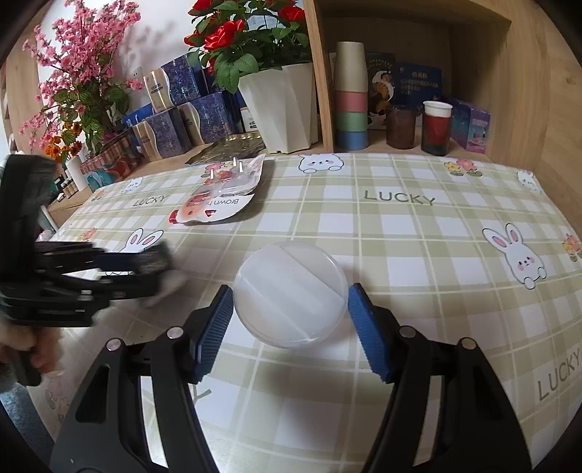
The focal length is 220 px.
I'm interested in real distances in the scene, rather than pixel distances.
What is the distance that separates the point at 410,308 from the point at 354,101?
0.385 meters

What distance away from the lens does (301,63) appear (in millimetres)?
336

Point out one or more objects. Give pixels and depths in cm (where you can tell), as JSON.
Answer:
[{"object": "clear round plastic lid", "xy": [291, 291]}, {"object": "white plant pot", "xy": [280, 109], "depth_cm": 39.2}, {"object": "wooden wall", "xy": [538, 109]}, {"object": "opened white snack package", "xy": [218, 197], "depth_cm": 28.1}]

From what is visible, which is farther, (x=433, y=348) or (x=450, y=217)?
(x=450, y=217)

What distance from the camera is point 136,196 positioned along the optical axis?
393 mm

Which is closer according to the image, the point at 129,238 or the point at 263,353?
the point at 263,353

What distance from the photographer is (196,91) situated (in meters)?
0.545

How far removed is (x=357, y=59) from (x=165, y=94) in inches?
23.84

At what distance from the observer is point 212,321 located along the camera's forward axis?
0.087 m

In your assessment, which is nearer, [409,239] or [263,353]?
[263,353]

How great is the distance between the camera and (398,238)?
0.200 meters

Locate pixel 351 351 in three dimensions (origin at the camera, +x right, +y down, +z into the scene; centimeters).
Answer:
(4.0, 7.8, 13.0)

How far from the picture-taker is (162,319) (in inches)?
6.55

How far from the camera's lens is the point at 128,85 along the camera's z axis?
593 mm

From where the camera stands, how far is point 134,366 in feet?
0.186

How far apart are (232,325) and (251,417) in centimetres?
7.3

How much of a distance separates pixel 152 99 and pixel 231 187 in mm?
629

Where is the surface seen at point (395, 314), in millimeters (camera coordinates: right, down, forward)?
(76, 59, 143)
